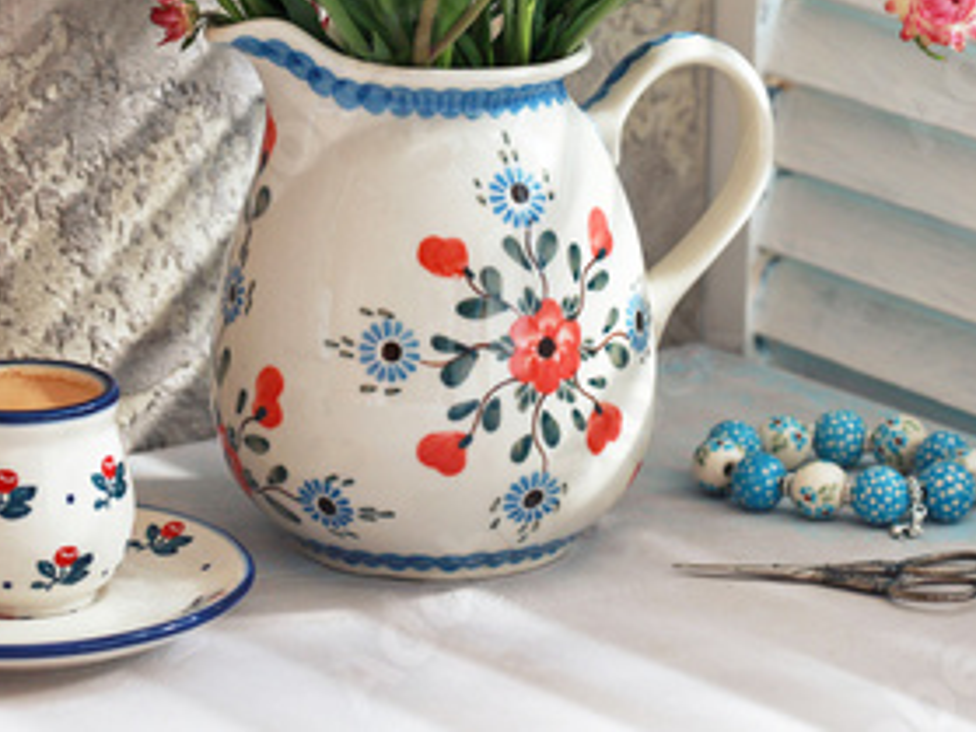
(1) distance from camera to the espresso cup at <12, 488>?
[A] 536 millimetres
[B] 1044 millimetres
Solution: B
(2) Along the viewing direction, how far away is the ceramic jug at <449, 302>?
[A] 523 millimetres
[B] 1089 millimetres
[C] 2269 millimetres
Solution: B
(3) Which is nearest the camera out of point <701, 99> and the scissors at <876, 576>?
[A] the scissors at <876, 576>
[B] point <701, 99>
Solution: A
(4) Please tell me the depth of the ceramic saucer at <96, 632> as seen from the camera.
[A] 1053 millimetres
[B] 225 millimetres
[C] 487 millimetres
Solution: A
(5) Okay, point <19, 460> versus point <953, 215>: which one's closer to the camera?
[A] point <19, 460>
[B] point <953, 215>
Solution: A
(6) Give me the depth of point <428, 267>.
[A] 561 millimetres
[B] 149 millimetres
[C] 1091 millimetres
[D] 289 millimetres
Solution: C
(7) distance the scissors at <876, 576> and the ceramic jug at <449, 302>
[A] 169 millimetres
[B] 254 millimetres
[C] 380 millimetres
Solution: A
